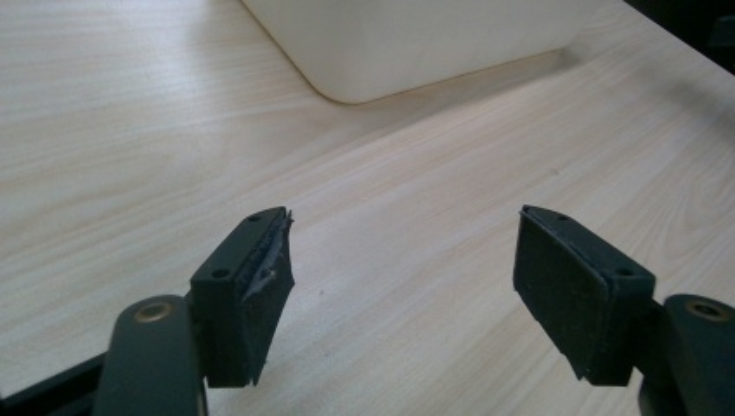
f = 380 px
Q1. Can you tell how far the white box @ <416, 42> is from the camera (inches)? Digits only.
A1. 8.0

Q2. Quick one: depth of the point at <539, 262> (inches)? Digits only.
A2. 3.5

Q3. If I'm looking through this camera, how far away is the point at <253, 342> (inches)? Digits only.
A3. 2.9

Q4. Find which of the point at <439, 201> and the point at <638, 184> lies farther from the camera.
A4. point at <638, 184>

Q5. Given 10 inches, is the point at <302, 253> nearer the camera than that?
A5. yep

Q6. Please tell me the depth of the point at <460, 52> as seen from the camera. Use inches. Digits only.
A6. 9.4

